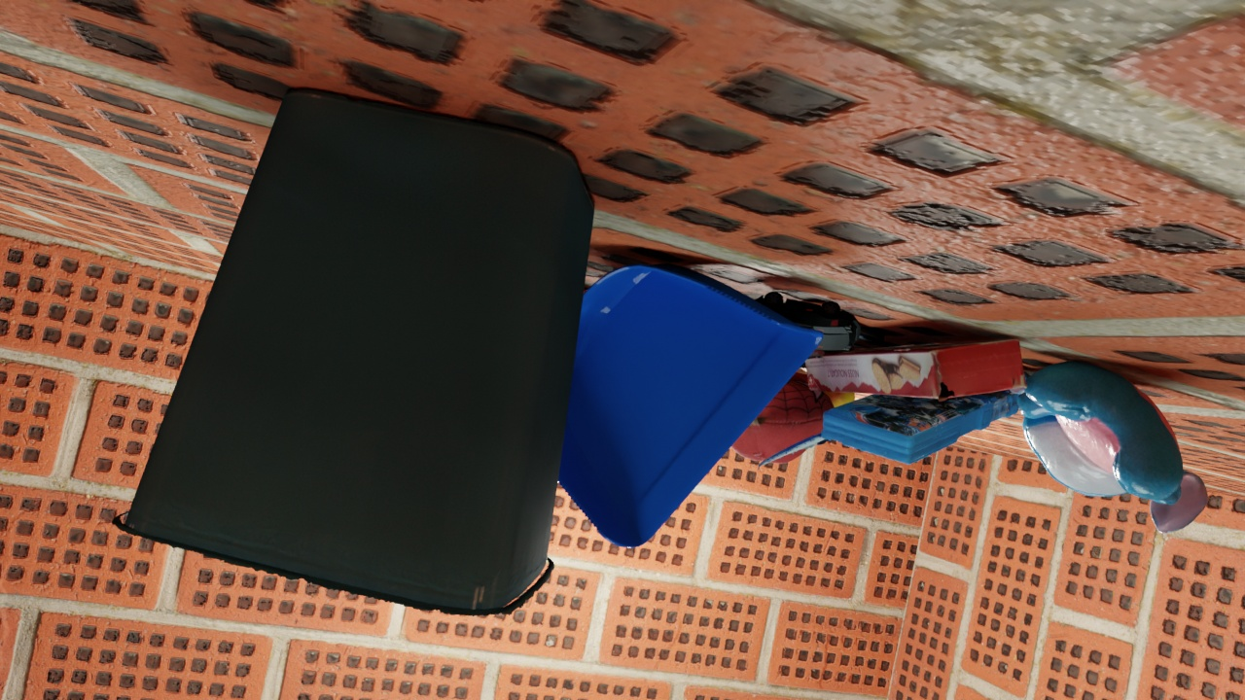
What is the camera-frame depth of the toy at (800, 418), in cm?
105.8
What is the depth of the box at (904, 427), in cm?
89.2
